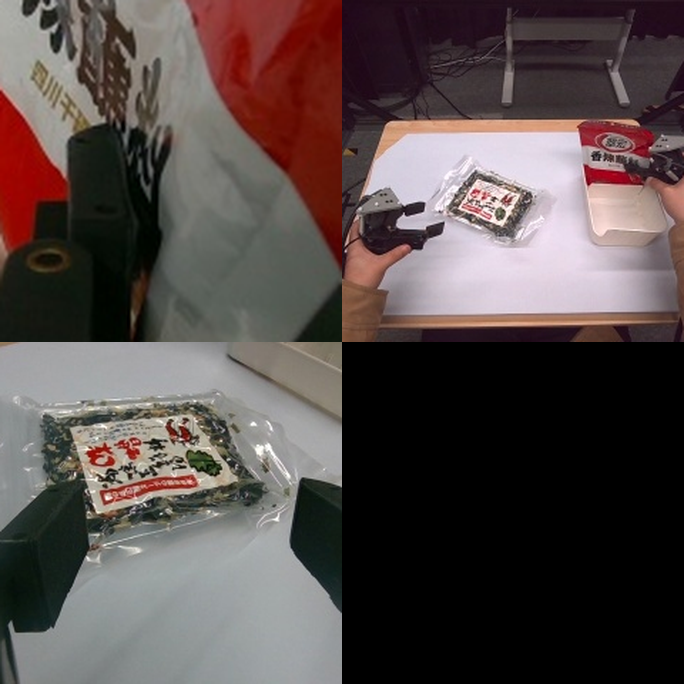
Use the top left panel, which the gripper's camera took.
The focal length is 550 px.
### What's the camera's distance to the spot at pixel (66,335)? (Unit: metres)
0.059 m

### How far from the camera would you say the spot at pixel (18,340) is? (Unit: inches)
2.3 in

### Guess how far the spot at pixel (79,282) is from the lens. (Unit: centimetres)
6.7 cm

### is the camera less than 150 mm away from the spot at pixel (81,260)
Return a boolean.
true

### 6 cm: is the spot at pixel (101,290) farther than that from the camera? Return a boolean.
true

